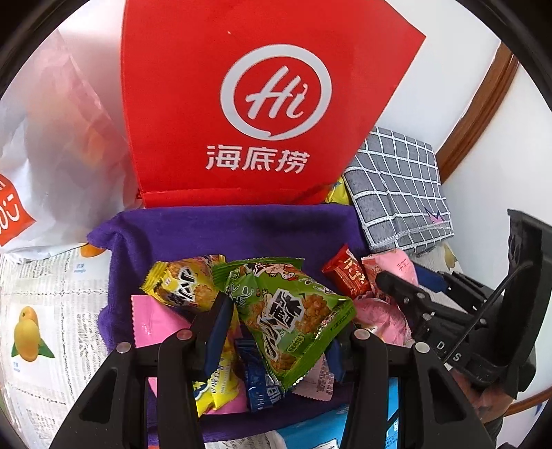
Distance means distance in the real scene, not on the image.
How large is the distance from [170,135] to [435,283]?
270 millimetres

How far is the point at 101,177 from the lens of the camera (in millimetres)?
142

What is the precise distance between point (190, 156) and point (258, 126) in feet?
0.201

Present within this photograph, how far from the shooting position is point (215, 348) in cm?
7.7

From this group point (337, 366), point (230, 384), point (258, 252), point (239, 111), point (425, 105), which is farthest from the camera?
point (425, 105)

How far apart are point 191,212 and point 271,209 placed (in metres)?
0.084

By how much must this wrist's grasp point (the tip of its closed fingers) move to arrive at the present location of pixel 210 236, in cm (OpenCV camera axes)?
(-6.4, -3.9, 8.5)

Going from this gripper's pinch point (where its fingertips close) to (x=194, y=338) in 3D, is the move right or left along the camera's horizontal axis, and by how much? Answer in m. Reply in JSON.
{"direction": "left", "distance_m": 0.031}

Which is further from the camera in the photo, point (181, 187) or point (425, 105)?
point (425, 105)

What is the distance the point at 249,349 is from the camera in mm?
140

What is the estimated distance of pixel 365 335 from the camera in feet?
0.240

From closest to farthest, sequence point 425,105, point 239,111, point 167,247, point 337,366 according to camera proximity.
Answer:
point 337,366 < point 239,111 < point 167,247 < point 425,105

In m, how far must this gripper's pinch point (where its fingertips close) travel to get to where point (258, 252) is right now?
0.103

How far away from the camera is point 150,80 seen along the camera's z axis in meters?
0.089

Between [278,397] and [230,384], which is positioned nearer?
[230,384]

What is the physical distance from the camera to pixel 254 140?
0.163m

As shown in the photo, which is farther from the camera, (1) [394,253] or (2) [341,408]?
(1) [394,253]

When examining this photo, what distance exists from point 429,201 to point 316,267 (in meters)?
0.327

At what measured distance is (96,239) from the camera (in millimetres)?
152

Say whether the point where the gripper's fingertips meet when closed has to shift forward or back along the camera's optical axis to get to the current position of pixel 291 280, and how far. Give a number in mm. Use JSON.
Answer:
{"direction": "back", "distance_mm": 38}

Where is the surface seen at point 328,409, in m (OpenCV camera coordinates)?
(0.047, 0.142, 0.132)

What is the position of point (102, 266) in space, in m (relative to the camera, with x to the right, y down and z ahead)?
(-0.179, 0.028, 0.169)

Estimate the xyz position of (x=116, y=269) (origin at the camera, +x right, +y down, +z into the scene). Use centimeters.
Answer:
(-13.5, 2.5, 14.6)

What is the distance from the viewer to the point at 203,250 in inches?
8.29

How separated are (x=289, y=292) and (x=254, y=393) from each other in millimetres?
102

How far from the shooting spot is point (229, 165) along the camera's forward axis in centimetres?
18.0

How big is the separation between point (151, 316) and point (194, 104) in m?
0.145
